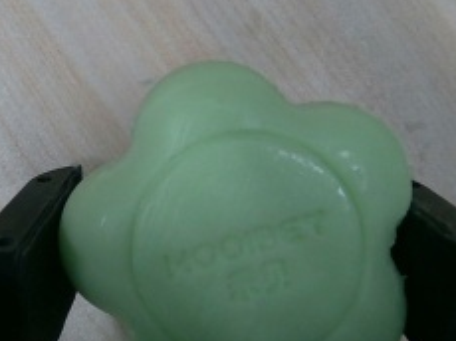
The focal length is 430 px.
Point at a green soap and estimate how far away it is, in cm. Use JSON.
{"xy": [228, 228], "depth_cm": 6.5}
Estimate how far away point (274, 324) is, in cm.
6.6
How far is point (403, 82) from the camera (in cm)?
10.6
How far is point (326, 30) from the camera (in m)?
0.11
